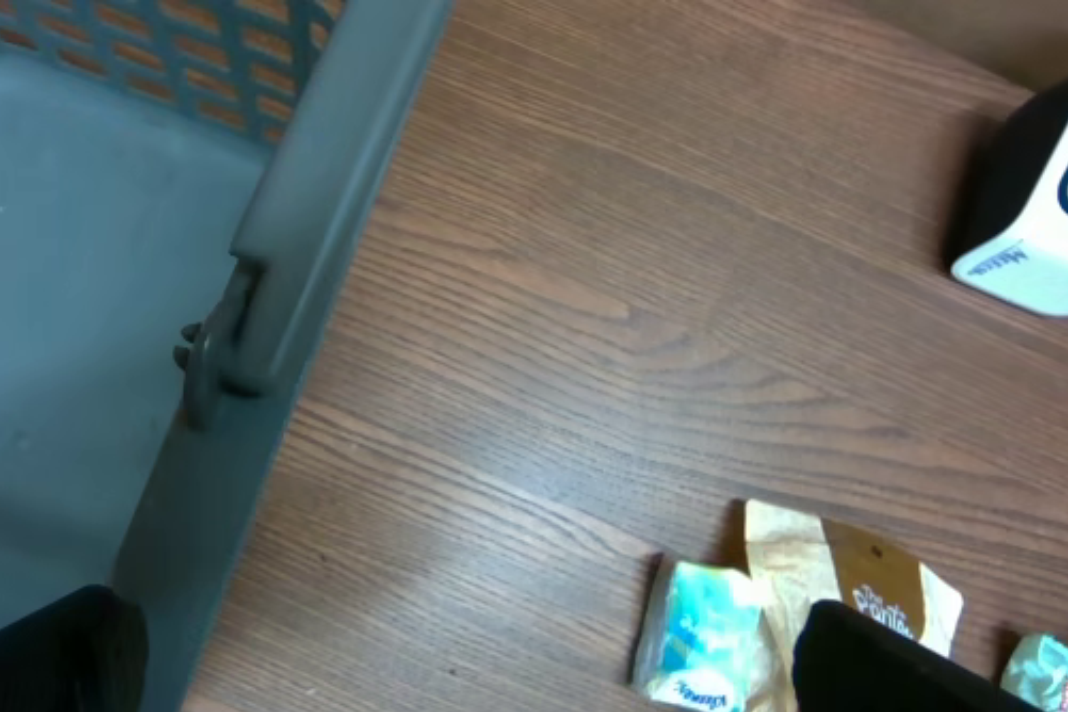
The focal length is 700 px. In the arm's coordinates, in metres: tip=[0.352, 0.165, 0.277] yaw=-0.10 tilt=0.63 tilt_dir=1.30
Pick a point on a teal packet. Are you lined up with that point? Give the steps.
Teal packet: at (700, 627)
Where the gripper would land if lowered straight down: (394, 530)
Offset right in the picture ≈ 0.155 m
Offset up in the picture ≈ -0.047 m
Picture right, in the arm's axes = (cos(yaw), sin(yaw)) = (cos(-0.10), sin(-0.10)) = (0.995, -0.100)
Picture up, in the arm's axes = (-sin(yaw), cos(yaw)) = (0.100, 0.995)
Move = offset right × picture right + offset up × picture up = 0.155 × (0.995, -0.100) + (-0.047) × (0.100, 0.995) = (0.150, -0.062) m
New position = tip + move = (0.352, 0.165) + (0.150, -0.062) = (0.502, 0.103) m
Length of the move = √(0.150² + (-0.062)²) = 0.162 m
Lined up (within 0.02 m)? 0.162 ≥ 0.02, so no
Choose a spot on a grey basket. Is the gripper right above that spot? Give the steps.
Grey basket: at (41, 148)
Where the gripper would land if lowered straight down: (394, 530)
Offset right in the picture ≈ -0.185 m
Offset up in the picture ≈ 0.189 m
Picture right, in the arm's axes = (cos(yaw), sin(yaw)) = (cos(-0.10), sin(-0.10)) = (0.995, -0.100)
Picture up, in the arm's axes = (-sin(yaw), cos(yaw)) = (0.100, 0.995)
Move = offset right × picture right + offset up × picture up = -0.185 × (0.995, -0.100) + 0.189 × (0.100, 0.995) = (-0.165, 0.207) m
New position = tip + move = (0.352, 0.165) + (-0.165, 0.207) = (0.187, 0.372) m
Length of the move = √((-0.165)² + 0.207²) = 0.265 m
Lined up (within 0.02 m)? 0.265 ≥ 0.02, so no
